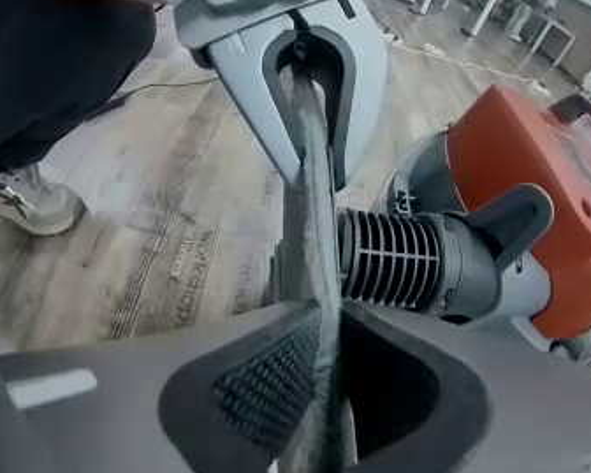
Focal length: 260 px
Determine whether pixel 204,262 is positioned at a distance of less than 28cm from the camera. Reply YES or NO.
NO
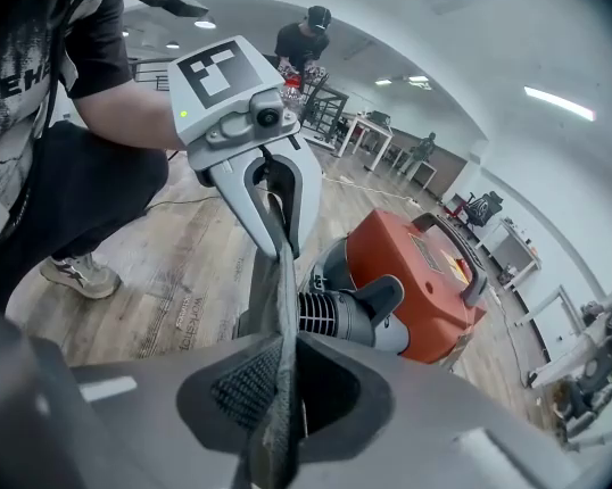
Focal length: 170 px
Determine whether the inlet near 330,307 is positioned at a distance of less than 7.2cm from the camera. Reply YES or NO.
NO
